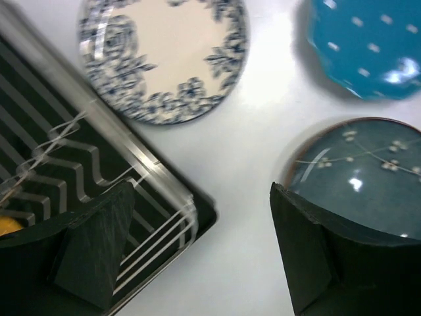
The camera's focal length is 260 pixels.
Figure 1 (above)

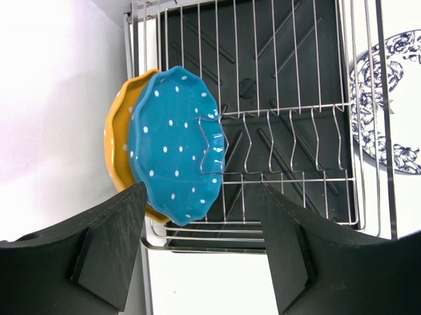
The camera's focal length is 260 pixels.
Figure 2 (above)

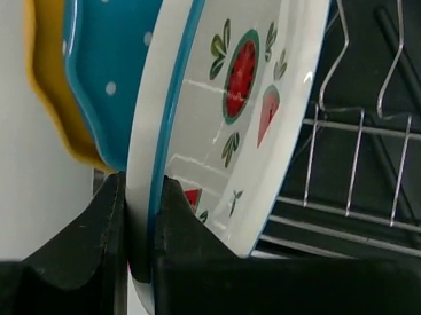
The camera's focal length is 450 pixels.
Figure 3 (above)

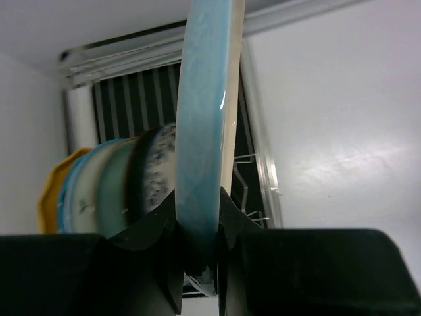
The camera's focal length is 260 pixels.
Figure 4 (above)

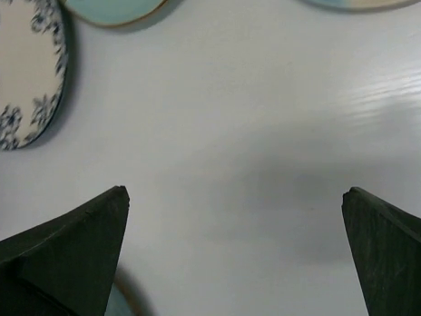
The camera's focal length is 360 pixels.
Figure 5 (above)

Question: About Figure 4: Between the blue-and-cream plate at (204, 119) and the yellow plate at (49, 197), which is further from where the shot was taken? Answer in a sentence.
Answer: Of the yellow plate at (49, 197) and the blue-and-cream plate at (204, 119), the more distant from the viewpoint is the yellow plate.

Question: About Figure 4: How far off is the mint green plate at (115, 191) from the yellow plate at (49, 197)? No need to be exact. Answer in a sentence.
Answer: The yellow plate at (49, 197) and the mint green plate at (115, 191) are 83 mm apart.

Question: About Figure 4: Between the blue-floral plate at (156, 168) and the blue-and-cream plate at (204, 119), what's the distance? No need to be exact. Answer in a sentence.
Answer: Measured in 3D, the distance from the blue-floral plate at (156, 168) to the blue-and-cream plate at (204, 119) is 239 mm.

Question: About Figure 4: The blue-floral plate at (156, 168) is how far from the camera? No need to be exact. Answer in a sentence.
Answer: The distance from the camera to the blue-floral plate at (156, 168) comes out to 310 mm.

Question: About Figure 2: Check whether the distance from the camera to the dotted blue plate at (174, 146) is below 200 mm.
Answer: No

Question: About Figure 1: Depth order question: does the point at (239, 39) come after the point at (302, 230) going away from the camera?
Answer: Yes

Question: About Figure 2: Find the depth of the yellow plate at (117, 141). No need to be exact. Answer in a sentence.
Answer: From where the picture was taken, the yellow plate at (117, 141) is about 265 mm away.

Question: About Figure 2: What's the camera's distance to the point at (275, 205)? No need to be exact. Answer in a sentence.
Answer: The z-distance from the camera to the point at (275, 205) is 109 mm.

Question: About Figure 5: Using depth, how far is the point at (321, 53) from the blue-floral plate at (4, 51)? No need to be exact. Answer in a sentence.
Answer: The direct distance between the point at (321, 53) and the blue-floral plate at (4, 51) works out to 374 mm.

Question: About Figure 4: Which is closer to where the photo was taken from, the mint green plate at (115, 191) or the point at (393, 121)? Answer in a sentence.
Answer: When the mint green plate at (115, 191) and the point at (393, 121) are compared by distance to the camera, the closer is the mint green plate at (115, 191).

